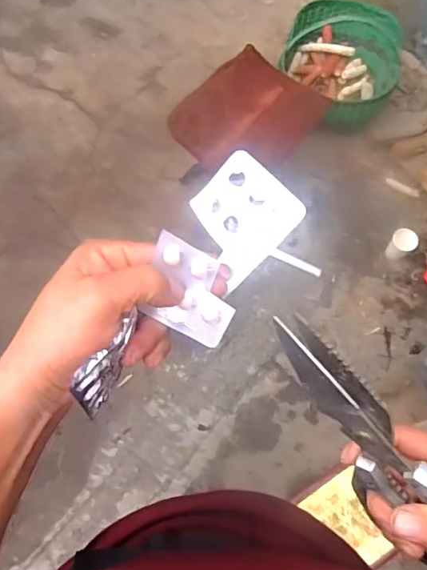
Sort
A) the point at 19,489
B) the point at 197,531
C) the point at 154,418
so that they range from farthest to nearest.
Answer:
the point at 154,418 > the point at 197,531 > the point at 19,489

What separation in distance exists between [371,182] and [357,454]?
1.517 metres

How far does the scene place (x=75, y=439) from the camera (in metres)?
1.239

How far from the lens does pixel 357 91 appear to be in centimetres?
170.7

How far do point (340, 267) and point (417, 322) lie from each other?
0.263 meters

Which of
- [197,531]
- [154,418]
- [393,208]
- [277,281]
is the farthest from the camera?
[393,208]

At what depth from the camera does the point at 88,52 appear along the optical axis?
180.2cm

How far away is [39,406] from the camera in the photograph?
262 mm

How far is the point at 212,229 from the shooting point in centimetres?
29.5

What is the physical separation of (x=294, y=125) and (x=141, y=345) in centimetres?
120.3

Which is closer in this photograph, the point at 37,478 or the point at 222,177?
the point at 222,177

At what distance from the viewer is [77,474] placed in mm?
1245

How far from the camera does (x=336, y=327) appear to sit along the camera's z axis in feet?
4.738

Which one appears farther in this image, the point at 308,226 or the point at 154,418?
the point at 308,226

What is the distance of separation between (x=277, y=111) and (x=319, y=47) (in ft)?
1.885

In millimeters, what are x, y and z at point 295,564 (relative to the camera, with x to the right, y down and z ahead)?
(38, 133, 239)

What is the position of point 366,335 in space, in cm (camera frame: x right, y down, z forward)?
(43.1, 14.3, 144.8)

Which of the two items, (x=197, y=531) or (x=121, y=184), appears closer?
(x=197, y=531)

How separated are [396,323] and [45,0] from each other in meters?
1.734

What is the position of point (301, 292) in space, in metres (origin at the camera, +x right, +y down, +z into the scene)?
(0.251, 0.023, 1.470)

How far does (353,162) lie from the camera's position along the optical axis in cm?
173.5

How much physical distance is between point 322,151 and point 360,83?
0.801ft

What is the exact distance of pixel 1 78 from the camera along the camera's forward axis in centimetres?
176.1
